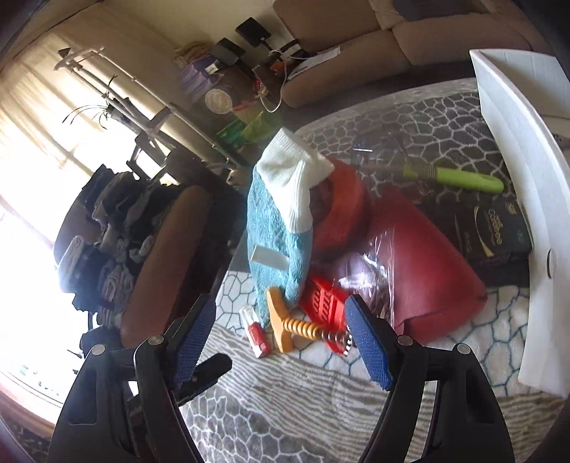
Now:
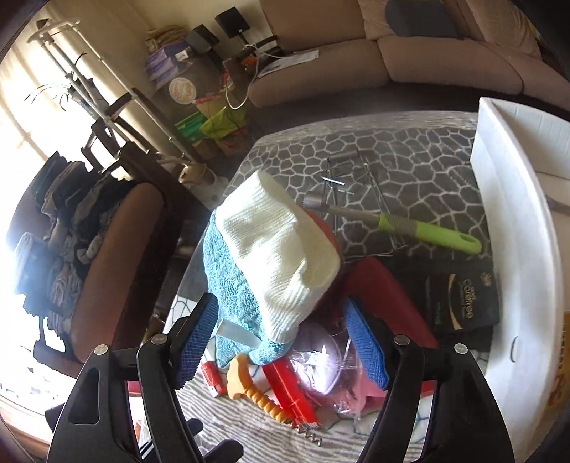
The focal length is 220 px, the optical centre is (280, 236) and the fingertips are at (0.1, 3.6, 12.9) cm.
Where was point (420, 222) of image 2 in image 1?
[440, 168]
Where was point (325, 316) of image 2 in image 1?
[359, 244]
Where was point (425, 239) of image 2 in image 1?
[448, 183]
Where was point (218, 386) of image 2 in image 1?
[263, 344]
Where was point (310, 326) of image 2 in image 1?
[348, 256]
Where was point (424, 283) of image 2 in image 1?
[453, 221]
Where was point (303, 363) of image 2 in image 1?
[342, 284]
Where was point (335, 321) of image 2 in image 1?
[368, 247]
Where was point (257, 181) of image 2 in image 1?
[283, 133]
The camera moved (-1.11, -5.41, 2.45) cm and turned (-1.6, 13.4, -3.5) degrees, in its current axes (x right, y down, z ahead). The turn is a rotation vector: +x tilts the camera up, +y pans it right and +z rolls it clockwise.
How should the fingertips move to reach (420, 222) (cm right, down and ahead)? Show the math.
Match in image 1: (440, 168)
Lens distortion: too large to triangulate
Depth ≈ 18.4 cm
Right of the camera ≈ 13.8 cm
Down from the camera ≈ -1.4 cm
From the fingertips = (right, down, depth) - fingertips = (13.8, -1.4, 18.4) - (0.1, 3.6, 12.9) = (13.7, -5.0, 5.5) cm
Between the fingers? no
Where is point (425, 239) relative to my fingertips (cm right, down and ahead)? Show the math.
Match in image 1: (448, 183)
Lens distortion: too large to triangulate
Depth ≈ 17.9 cm
Right of the camera ≈ 14.0 cm
Down from the camera ≈ 0.3 cm
From the fingertips = (right, down, depth) - fingertips = (14.0, 0.3, 17.9) - (0.1, 3.6, 12.9) = (13.9, -3.3, 5.0) cm
Between the fingers? no
